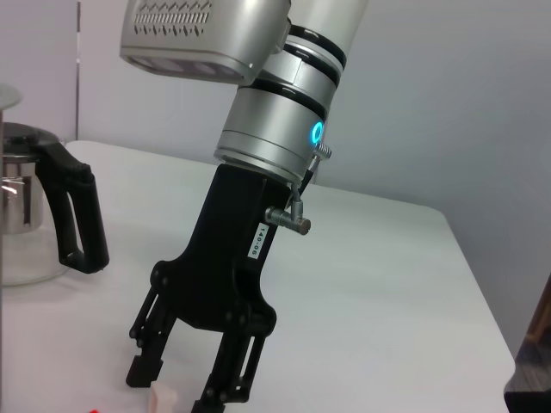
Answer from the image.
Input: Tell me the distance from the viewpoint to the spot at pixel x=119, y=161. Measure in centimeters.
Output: 78.1 cm
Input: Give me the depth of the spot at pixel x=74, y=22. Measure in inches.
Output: 30.9 in
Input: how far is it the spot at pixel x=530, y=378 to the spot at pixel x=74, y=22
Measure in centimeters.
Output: 172.2 cm
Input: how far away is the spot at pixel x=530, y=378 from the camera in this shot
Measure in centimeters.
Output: 175.3 cm
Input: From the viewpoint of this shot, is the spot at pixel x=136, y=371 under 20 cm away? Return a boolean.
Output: false
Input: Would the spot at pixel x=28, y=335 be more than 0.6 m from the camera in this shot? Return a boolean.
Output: false
